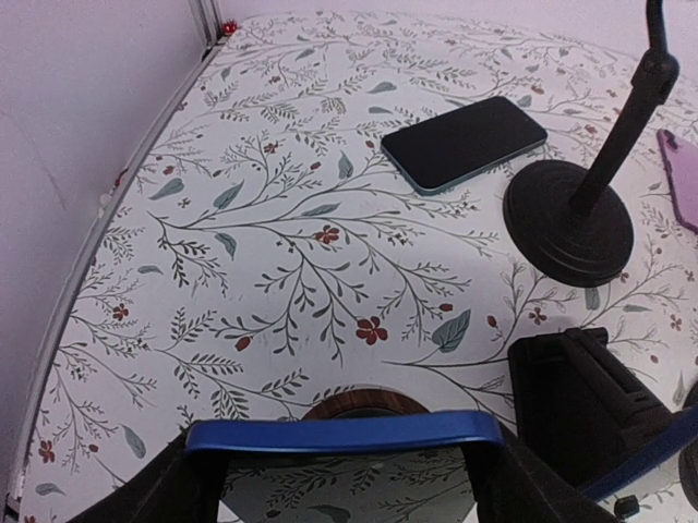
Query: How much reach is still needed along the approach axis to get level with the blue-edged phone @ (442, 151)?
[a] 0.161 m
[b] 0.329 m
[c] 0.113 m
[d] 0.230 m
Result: [d] 0.230 m
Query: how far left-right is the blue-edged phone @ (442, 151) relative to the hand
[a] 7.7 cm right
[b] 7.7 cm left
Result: [a] 7.7 cm right
